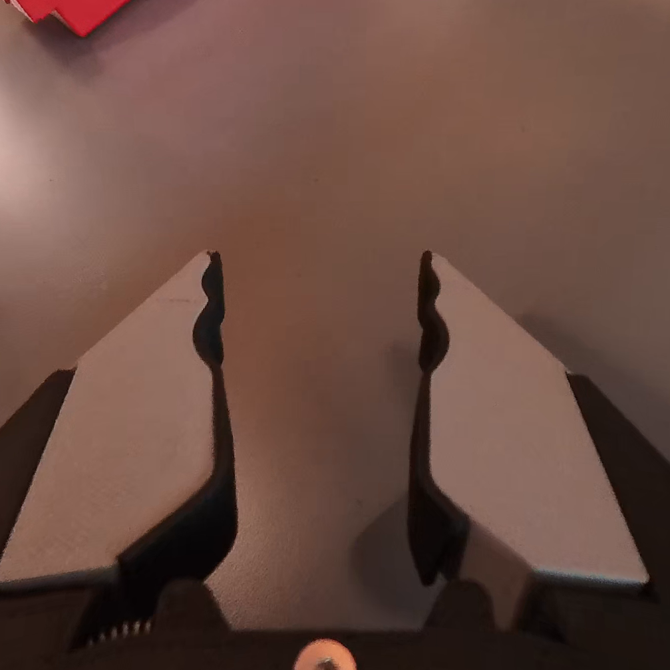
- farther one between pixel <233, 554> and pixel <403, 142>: pixel <403, 142>
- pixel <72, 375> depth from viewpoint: 0.09 m
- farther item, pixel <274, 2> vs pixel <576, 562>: pixel <274, 2>
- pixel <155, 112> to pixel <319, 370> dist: 0.20 m
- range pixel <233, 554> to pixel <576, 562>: 0.13 m
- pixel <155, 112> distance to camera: 0.29 m
